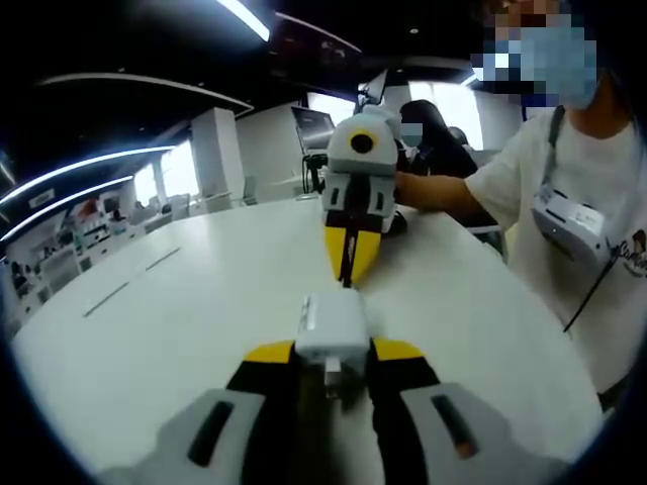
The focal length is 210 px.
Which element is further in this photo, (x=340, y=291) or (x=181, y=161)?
(x=181, y=161)

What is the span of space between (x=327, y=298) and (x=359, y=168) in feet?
0.488

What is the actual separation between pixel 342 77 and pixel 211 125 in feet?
12.635

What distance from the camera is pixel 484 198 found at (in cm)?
31.8

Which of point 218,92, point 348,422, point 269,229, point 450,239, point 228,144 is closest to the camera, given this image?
point 348,422

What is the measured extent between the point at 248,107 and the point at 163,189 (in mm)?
3288

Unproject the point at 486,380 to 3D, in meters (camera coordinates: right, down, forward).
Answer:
(0.087, 0.076, 0.074)

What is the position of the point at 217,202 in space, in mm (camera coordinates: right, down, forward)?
(-1925, -692, 3299)

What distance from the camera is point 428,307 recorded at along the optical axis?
14.6cm

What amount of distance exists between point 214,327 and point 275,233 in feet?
0.829

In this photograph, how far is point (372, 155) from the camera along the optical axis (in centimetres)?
19.3

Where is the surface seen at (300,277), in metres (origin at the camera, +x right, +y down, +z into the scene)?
(-0.030, 0.037, 0.225)

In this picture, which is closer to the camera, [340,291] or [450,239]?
[340,291]

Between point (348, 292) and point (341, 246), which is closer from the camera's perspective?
point (348, 292)

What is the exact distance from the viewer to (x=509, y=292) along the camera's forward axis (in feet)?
0.429

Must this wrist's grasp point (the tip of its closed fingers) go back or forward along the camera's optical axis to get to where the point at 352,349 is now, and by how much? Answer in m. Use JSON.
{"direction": "back", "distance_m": 0.036}

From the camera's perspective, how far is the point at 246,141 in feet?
15.201

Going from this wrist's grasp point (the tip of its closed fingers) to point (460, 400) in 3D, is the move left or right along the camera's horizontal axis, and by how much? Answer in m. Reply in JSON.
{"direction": "right", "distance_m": 0.047}

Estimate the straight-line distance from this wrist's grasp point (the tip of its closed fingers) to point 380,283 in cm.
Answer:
8.4

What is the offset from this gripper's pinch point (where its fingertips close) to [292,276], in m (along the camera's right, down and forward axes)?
(-0.037, -0.013, 0.105)

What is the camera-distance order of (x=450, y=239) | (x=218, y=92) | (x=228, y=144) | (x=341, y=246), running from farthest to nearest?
(x=228, y=144) → (x=218, y=92) → (x=450, y=239) → (x=341, y=246)

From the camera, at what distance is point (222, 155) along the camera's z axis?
11.875 ft

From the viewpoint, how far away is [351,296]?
117 mm

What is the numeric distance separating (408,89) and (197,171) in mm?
4990

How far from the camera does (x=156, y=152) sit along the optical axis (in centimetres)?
417.0

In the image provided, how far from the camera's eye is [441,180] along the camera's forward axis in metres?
0.369

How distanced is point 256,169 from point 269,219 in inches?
192.44
